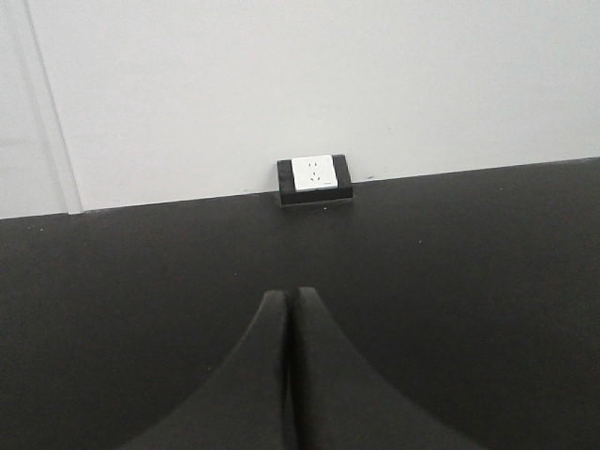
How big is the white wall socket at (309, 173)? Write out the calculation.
Physical size ≈ 8.4 cm
Opposite edges: (293, 175), (334, 171)
Size in the image = √((334 - 293)² + (175 - 171)²) = 41 px
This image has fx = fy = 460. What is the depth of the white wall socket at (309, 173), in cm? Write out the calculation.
Distance = focal length × physical size / size in the image = 460 × 8.4 / 41 = 94.2 cm
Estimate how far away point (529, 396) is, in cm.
42.1
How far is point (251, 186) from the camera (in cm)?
99.9
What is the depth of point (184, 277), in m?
0.685
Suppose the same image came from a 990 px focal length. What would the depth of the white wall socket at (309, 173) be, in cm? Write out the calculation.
Distance = focal length × physical size / size in the image = 990 × 8.4 / 41 = 202.8 cm
